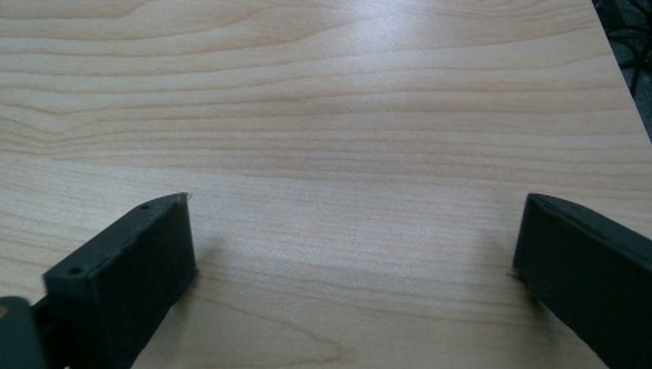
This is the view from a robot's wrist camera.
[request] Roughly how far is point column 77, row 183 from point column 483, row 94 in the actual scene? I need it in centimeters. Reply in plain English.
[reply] Straight-line distance, point column 77, row 183 to point column 483, row 94: 14.7 centimeters.
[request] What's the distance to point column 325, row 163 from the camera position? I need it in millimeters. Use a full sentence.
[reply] Point column 325, row 163 is at a depth of 113 millimeters.
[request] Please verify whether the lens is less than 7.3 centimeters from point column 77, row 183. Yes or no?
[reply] no
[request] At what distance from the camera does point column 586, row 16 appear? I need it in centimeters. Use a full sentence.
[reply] The distance between the lens and point column 586, row 16 is 14.7 centimeters.
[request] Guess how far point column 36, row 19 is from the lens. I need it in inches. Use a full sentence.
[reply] The distance from the camera to point column 36, row 19 is 5.7 inches.
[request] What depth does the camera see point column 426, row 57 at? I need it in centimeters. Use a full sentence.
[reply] Point column 426, row 57 appears at a camera distance of 13.5 centimeters.
